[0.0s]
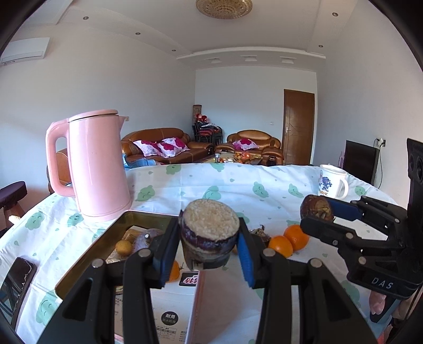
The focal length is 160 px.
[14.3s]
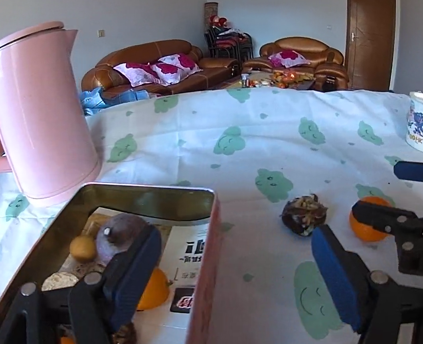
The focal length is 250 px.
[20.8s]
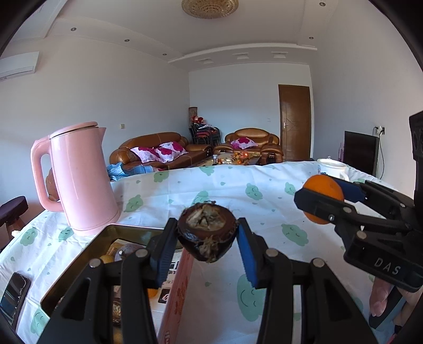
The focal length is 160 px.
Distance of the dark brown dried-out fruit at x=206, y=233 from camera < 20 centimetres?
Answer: yep
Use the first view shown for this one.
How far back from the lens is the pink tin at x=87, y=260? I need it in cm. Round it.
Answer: 14 centimetres
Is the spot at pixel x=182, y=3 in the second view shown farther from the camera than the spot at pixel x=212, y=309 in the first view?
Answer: yep
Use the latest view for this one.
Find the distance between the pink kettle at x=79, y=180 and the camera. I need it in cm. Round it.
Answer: 25 centimetres
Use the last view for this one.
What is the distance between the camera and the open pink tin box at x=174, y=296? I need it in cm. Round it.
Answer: 13 centimetres
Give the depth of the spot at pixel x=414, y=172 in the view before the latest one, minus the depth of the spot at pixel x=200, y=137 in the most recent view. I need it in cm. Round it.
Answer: -392 centimetres
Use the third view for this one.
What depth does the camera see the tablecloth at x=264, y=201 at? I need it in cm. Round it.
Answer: 38 centimetres
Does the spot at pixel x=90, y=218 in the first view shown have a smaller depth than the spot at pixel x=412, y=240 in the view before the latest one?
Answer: nope
